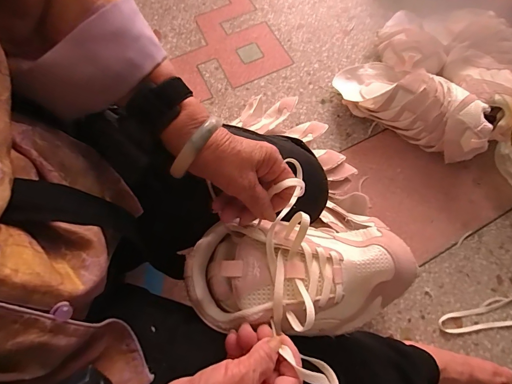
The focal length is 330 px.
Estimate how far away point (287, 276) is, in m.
0.31
